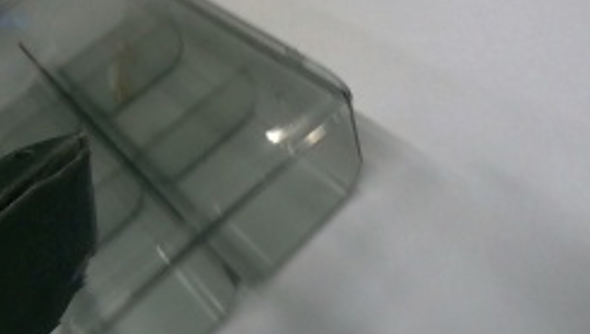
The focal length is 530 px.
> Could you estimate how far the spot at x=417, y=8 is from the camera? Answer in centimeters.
24.5 cm
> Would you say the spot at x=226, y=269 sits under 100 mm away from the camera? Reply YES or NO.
NO
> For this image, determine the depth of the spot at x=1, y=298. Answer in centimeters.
6.6 cm
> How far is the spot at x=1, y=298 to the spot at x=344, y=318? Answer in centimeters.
12.1 cm
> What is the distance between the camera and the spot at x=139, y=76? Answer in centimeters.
26.1 cm
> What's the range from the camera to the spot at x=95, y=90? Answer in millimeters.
262 mm
